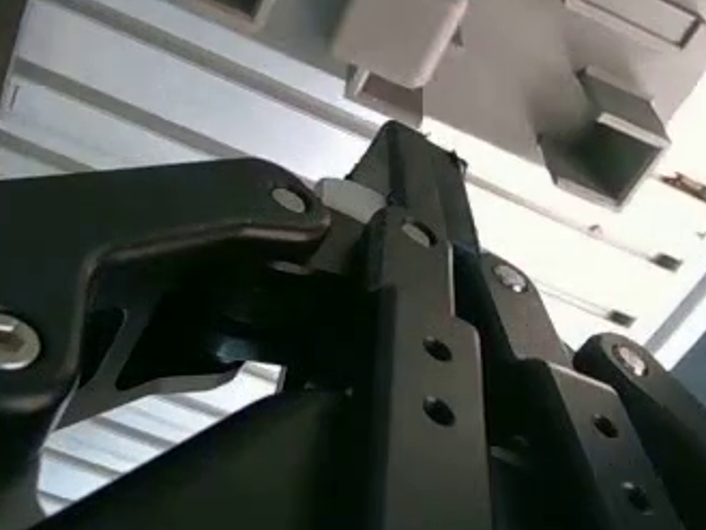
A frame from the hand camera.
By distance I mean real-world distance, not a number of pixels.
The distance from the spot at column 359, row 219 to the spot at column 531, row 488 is 5 cm.
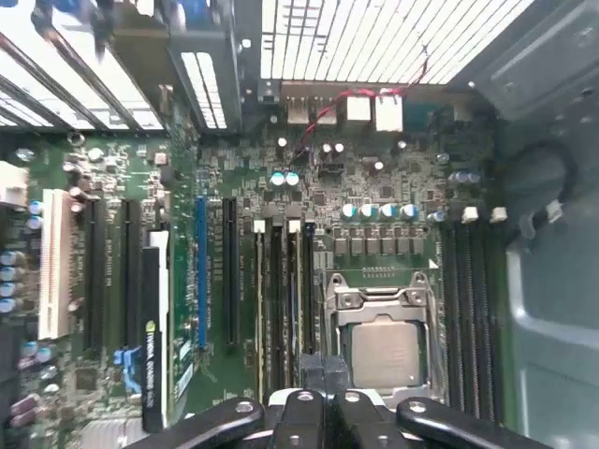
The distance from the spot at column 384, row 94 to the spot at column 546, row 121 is 9 cm.
